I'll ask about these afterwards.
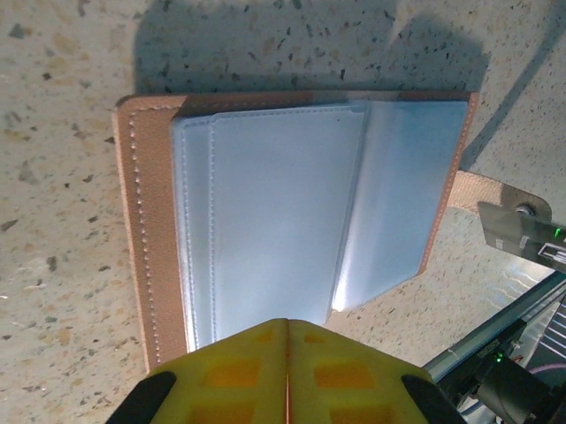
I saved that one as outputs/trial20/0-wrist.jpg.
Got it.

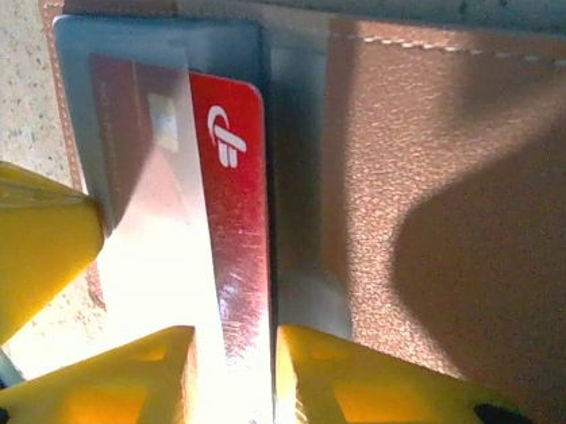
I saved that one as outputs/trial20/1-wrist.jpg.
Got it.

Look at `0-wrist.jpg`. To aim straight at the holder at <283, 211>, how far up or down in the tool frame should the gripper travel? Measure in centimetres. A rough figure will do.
up by 2 cm
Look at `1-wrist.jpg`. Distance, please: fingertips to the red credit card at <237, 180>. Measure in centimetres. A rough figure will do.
3 cm
